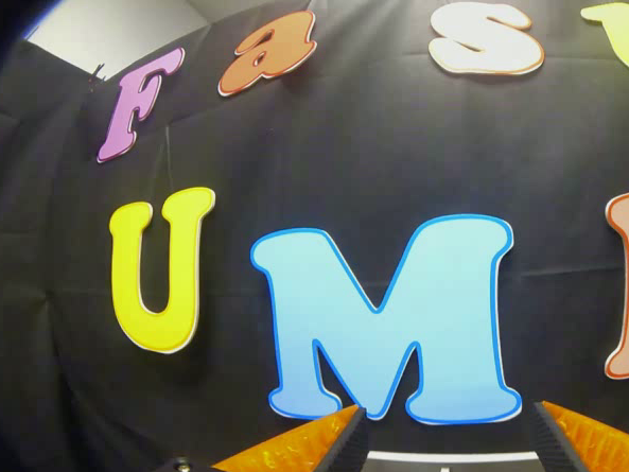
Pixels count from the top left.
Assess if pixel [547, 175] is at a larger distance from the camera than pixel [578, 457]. yes
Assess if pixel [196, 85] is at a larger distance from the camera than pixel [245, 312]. yes
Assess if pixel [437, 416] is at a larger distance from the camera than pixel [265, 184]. no
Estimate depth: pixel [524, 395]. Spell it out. thirty centimetres
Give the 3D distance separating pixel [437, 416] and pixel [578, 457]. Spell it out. thirty-two centimetres
